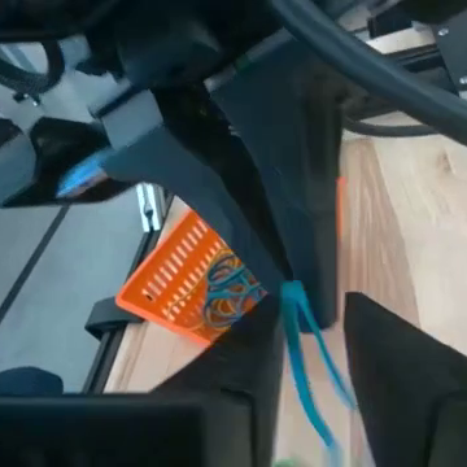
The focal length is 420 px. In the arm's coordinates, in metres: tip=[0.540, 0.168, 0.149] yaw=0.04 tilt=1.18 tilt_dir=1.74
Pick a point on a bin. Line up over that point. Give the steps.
Bin: at (197, 274)
Going straight down, the gripper lands: below the image
Gap right in the image ≈ -0.122 m
Gap up in the image ≈ 0.159 m
Image right, in the arm's axes = (cos(yaw), sin(yaw)) = (cos(0.04), sin(0.04)) = (0.999, 0.040)
Image up, in the arm's axes = (-sin(yaw), cos(yaw)) = (-0.040, 0.999)
Move = gap right × image right + gap up × image up = -0.122 × (0.999, 0.040) + 0.159 × (-0.040, 0.999) = (-0.128, 0.154) m
New position = tip + move = (0.540, 0.168) + (-0.128, 0.154) = (0.412, 0.322) m
Distance to move = √((-0.128)² + 0.154²) = 0.200 m
Lined up already (within 0.02 m)? 0.200 ≥ 0.02, so no
